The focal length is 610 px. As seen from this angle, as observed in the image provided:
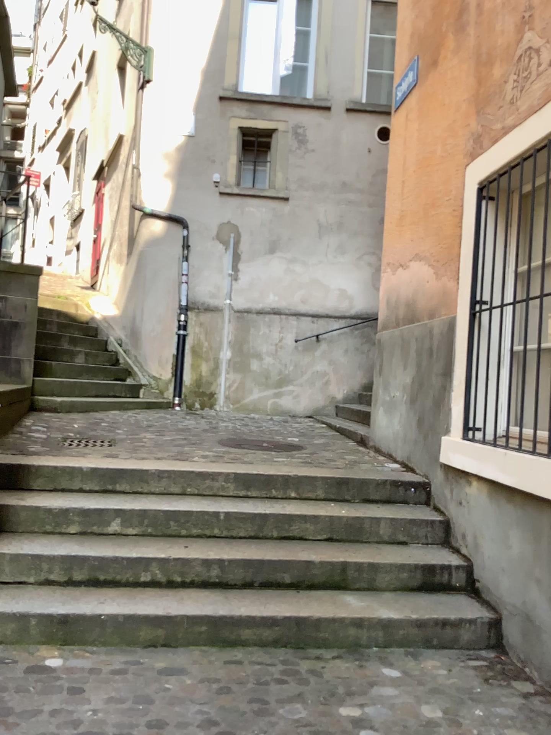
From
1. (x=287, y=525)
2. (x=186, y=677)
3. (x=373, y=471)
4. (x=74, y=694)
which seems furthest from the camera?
(x=373, y=471)

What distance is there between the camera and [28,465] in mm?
3527

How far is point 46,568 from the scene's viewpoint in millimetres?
2871

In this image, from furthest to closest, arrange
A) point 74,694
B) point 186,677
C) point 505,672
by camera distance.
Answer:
point 505,672, point 186,677, point 74,694

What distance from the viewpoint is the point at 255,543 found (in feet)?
10.6

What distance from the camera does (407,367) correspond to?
14.0 ft

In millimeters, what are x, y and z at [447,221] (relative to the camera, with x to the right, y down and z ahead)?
(1052, -887, 3740)

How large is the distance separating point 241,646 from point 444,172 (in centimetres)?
297

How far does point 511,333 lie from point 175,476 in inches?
82.0

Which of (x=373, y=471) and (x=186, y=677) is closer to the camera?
(x=186, y=677)

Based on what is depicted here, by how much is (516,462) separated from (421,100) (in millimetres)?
2846

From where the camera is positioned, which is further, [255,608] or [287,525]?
[287,525]

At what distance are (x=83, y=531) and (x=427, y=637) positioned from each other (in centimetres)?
178

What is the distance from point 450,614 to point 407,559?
0.37 meters

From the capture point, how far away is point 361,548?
3225 millimetres

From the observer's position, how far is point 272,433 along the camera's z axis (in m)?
4.77

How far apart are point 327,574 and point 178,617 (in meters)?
0.80

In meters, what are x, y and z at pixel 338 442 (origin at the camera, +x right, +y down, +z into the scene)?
(0.47, 0.58, 4.61)

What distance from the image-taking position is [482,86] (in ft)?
11.1

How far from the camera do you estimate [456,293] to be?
355 cm

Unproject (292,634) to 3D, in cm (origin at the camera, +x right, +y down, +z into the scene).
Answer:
(7, 120, 270)

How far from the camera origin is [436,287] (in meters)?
3.85

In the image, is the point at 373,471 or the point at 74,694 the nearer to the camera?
the point at 74,694
